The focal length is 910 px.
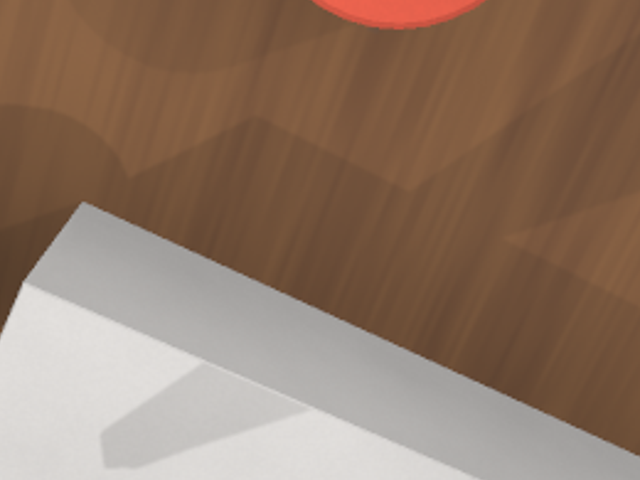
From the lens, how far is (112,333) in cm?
14.9

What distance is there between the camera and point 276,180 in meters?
0.18

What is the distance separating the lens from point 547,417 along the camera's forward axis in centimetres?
20.1

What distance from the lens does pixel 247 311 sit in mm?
175

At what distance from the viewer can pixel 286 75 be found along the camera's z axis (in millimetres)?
176

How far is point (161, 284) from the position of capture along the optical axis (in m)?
0.17

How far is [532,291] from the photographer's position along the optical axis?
192 millimetres

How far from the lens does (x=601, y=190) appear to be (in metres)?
0.18
